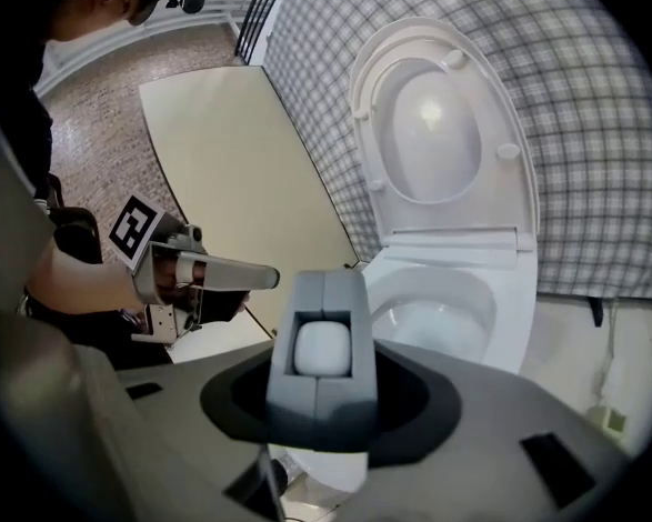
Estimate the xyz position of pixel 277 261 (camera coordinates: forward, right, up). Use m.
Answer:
(1.028, -0.306, -0.004)

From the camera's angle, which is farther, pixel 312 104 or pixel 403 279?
pixel 312 104

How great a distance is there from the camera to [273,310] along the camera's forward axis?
1019 mm

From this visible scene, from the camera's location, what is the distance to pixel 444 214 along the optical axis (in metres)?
0.310

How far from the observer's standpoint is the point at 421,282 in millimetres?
370

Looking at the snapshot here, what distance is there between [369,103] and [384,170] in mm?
168

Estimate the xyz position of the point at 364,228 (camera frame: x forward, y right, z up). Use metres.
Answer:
(1.031, 0.245, 0.207)

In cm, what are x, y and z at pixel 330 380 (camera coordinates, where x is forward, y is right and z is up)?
(6.6, 0.2, -5.4)

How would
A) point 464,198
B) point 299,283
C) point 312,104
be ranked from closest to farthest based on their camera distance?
point 299,283 < point 464,198 < point 312,104

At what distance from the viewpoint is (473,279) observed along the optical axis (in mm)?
247

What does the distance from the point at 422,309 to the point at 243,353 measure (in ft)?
1.463

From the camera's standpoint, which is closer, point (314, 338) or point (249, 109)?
point (314, 338)

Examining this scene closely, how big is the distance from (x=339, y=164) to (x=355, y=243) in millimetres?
582

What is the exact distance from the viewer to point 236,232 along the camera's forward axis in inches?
34.82

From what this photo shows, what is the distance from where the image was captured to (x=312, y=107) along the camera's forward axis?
0.733 metres

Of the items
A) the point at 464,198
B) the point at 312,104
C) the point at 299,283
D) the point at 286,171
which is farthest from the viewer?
the point at 286,171

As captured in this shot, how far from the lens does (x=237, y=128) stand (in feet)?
2.554

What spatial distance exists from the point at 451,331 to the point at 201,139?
135.3 centimetres

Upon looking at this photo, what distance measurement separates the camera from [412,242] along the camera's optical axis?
38.6cm

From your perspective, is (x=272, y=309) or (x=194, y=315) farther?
(x=272, y=309)

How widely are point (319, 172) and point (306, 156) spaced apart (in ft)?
0.490

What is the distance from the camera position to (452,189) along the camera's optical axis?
30.8 cm

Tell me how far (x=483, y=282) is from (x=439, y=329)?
0.609 ft
